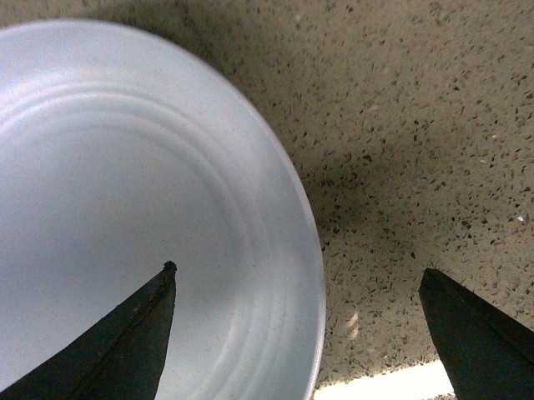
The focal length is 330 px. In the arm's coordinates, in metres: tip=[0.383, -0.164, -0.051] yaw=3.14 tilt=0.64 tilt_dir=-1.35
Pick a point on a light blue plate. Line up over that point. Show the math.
Light blue plate: at (142, 216)
Going straight down, the gripper lands at: (298, 270)
Gap right in the picture ≈ -0.072 m
Gap up in the picture ≈ 0.021 m
Picture right, in the arm's axes = (cos(yaw), sin(yaw)) = (cos(3.14), sin(3.14)) = (-1.000, 0.002)
Picture up, in the arm's axes = (-sin(yaw), cos(yaw)) = (-0.002, -1.000)
Move = gap right · picture right + gap up · picture up = -0.072 · (-1.000, 0.002) + 0.021 · (-0.002, -1.000) = (0.072, -0.021) m
New position = tip + move = (0.383, -0.164) + (0.072, -0.021) = (0.455, -0.185) m
Distance to move = √(0.072² + (-0.021)²) = 0.075 m
Lined up already (within 0.02 m)? 0.075 ≥ 0.02, so no
